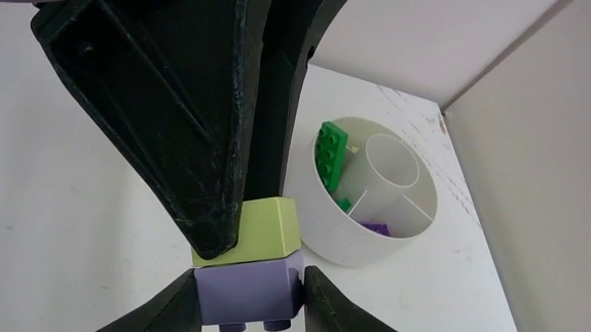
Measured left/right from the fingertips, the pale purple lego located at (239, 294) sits 0.004 metres left.
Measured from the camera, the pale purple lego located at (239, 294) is 0.130 metres away.
